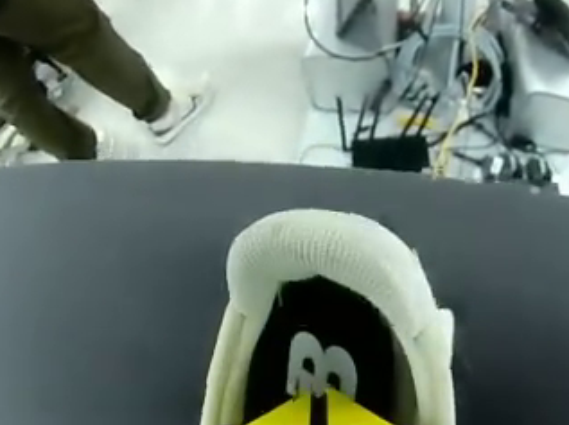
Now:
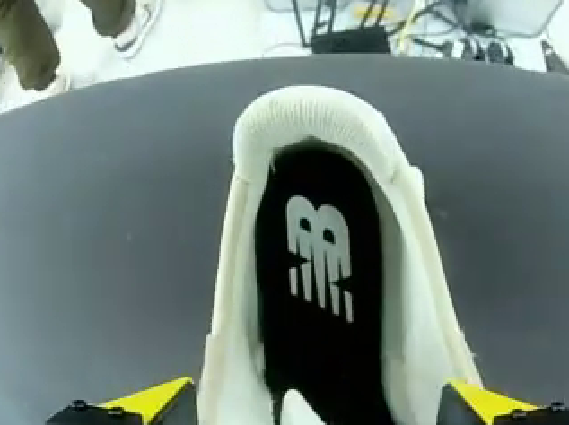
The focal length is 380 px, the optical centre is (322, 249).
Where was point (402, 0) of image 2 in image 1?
[446, 111]
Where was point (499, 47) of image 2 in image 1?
[538, 164]
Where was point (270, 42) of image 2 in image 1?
[311, 141]
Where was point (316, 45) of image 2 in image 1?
[356, 151]
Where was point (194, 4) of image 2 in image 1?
[244, 92]
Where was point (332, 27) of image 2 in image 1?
[374, 133]
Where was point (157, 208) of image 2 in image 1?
[157, 307]
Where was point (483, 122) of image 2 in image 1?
[519, 255]
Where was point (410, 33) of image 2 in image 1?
[451, 145]
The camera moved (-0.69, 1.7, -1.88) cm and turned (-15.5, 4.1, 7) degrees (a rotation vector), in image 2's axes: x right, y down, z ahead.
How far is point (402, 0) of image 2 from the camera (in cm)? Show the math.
Same point in image 1: (446, 111)
Lens distortion: too large to triangulate
Depth ≈ 82.5 cm
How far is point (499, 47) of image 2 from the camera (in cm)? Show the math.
Same point in image 1: (538, 164)
Lens distortion: too large to triangulate
Depth ≈ 79.5 cm
